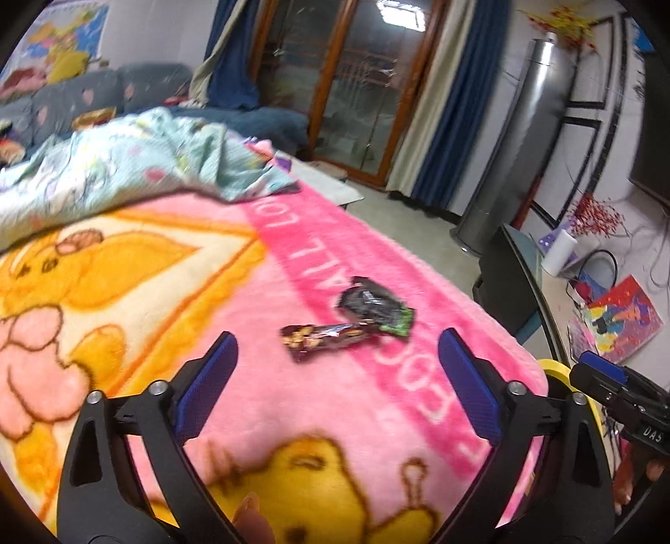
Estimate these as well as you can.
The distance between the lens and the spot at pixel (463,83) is 1.36 m.
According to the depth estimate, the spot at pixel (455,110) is 1.51 m from the camera.
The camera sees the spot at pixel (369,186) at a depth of 2.23 m.
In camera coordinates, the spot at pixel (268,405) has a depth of 0.15 m.
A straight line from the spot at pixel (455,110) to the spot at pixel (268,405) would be 2.07 m long.
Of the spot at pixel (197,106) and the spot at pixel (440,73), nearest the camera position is the spot at pixel (440,73).
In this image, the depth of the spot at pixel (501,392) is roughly 0.06 m.
